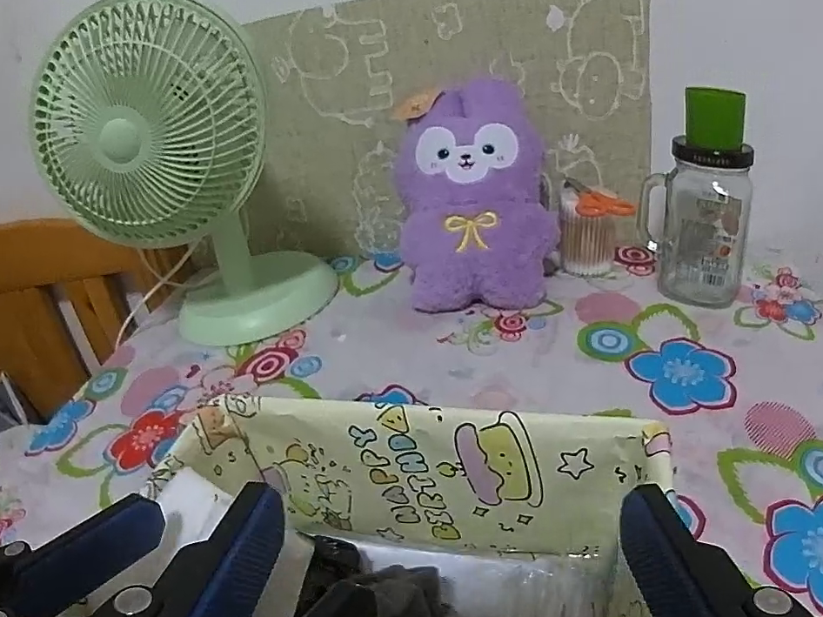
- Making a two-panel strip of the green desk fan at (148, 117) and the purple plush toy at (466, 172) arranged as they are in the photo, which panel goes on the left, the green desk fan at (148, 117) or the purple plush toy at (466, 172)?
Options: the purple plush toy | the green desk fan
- the green desk fan
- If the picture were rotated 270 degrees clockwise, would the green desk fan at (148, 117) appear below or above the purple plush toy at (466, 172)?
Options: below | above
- below
